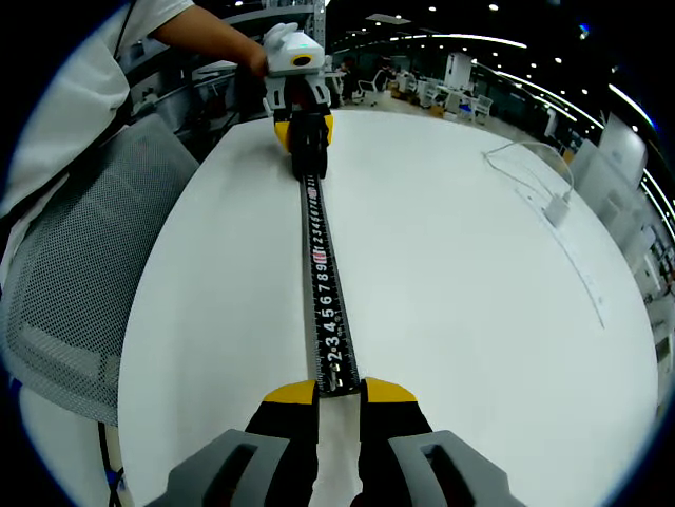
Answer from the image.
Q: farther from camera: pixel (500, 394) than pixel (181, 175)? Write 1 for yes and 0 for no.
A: 0
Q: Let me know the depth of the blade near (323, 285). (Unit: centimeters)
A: About 16.6 cm from the camera.
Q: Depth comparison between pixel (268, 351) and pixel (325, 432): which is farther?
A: Pixel (268, 351) is more distant.
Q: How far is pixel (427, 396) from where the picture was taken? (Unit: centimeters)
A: I'd estimate 12.7 cm.
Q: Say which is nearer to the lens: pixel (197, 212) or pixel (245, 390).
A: Pixel (245, 390) is the nearer one.
